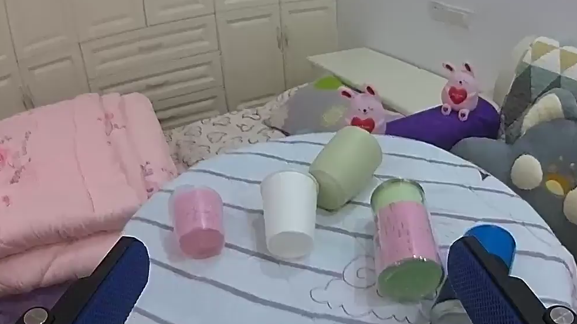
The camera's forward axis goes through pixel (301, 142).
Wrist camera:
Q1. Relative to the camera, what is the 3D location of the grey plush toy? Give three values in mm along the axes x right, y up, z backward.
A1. 674, -86, -678

